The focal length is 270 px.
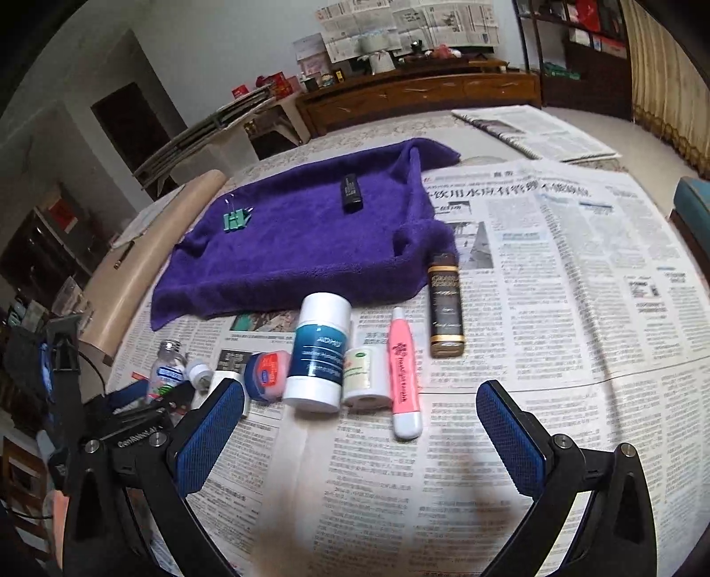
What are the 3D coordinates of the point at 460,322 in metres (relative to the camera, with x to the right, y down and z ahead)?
(0.065, 0.013, 0.169)

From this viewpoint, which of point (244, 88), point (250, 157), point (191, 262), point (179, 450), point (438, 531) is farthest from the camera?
point (244, 88)

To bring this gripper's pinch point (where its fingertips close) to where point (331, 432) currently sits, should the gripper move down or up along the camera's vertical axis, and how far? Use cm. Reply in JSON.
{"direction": "down", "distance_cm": 4.6}

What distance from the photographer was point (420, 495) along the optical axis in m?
0.123

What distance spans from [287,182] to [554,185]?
1.145 feet

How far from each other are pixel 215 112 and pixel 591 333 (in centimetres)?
151.0

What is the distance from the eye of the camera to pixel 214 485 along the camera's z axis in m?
0.154

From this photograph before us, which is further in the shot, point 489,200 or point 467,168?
point 467,168

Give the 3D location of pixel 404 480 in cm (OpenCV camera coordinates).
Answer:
(2.5, 10.0, 13.1)

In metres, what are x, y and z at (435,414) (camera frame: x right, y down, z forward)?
(0.044, 0.066, 0.149)

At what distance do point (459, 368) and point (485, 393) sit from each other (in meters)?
0.062

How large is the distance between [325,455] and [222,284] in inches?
6.86

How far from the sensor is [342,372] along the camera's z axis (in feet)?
0.541

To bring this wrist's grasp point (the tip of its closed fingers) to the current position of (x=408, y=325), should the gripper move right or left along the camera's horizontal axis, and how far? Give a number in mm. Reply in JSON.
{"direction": "right", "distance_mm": 31}

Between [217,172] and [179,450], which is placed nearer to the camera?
[179,450]

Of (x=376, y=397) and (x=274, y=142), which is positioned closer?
(x=376, y=397)

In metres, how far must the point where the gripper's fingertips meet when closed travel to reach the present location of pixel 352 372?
0.025

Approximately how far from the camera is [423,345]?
0.584ft

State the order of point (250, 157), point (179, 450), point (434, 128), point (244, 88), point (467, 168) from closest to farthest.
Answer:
point (179, 450) → point (467, 168) → point (434, 128) → point (250, 157) → point (244, 88)

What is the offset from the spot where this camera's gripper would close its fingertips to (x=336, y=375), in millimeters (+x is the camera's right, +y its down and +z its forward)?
(-15, 6, 29)

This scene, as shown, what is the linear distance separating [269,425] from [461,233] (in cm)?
22.2

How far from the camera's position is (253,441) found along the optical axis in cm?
17.1

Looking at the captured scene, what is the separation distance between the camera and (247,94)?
1.132m

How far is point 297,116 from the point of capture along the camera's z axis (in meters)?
1.722

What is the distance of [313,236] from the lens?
28.1 centimetres

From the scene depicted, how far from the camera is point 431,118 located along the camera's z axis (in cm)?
43.3

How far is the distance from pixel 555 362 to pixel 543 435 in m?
0.098
